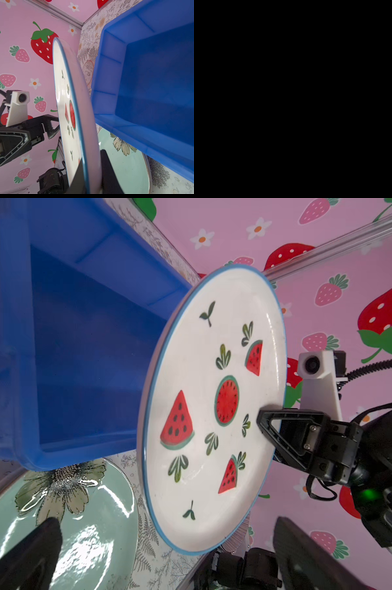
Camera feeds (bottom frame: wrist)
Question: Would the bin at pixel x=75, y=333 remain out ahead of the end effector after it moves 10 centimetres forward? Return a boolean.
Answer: True

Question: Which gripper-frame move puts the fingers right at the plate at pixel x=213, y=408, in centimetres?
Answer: Right by 3.7 centimetres / up by 0.7 centimetres / forward by 9.1 centimetres.

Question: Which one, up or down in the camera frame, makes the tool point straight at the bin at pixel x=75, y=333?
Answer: Up.

